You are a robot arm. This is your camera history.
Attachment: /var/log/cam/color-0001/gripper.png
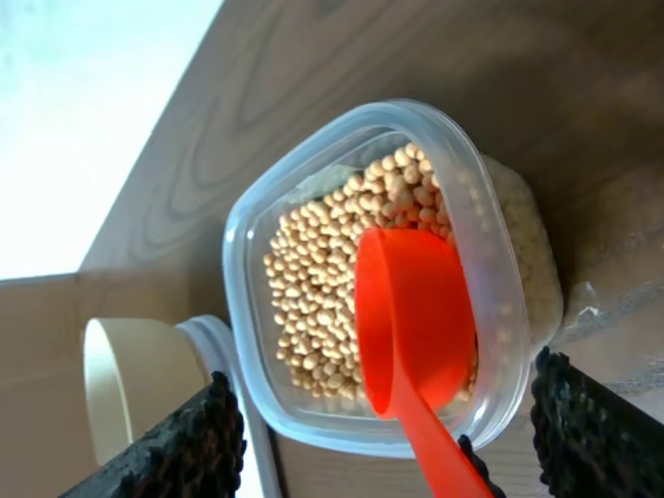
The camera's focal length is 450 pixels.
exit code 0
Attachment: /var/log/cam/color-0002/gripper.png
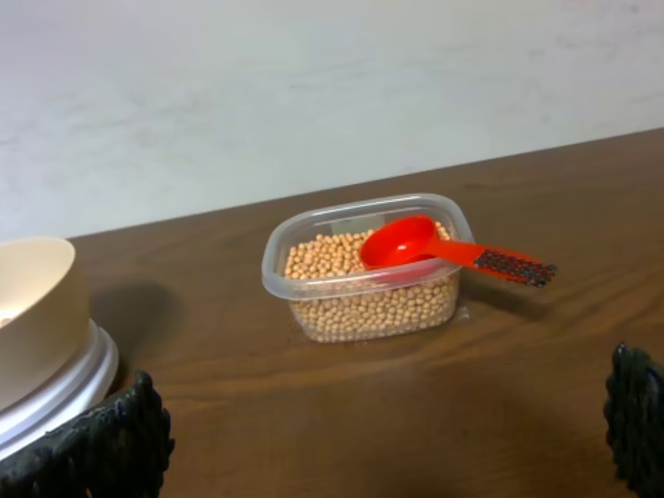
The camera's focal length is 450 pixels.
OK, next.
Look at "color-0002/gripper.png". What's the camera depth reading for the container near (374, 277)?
That's 302 mm.

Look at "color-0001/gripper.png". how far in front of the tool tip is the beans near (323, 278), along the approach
Still 115 mm.

